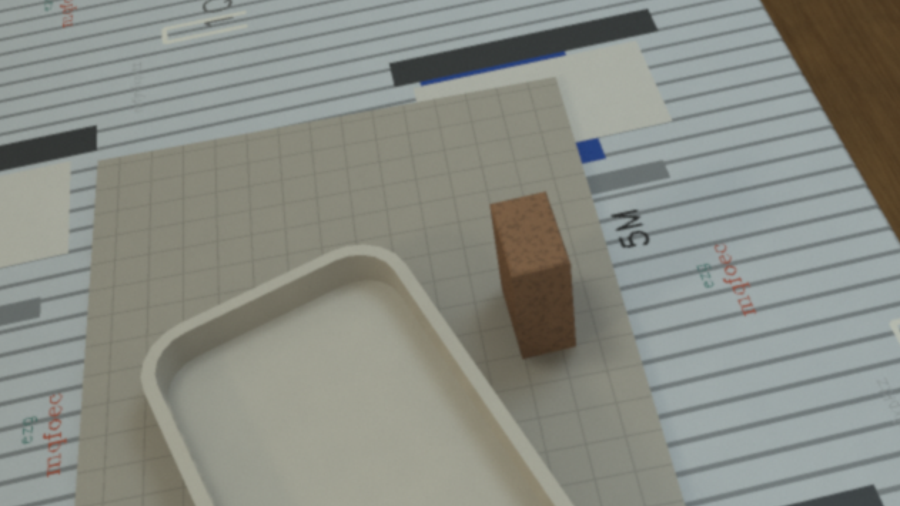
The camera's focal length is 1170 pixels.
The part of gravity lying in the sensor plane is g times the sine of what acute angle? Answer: 41 deg.
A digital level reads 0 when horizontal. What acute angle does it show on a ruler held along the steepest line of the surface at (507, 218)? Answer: 0 deg.
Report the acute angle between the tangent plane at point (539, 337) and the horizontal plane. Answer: 90 deg.
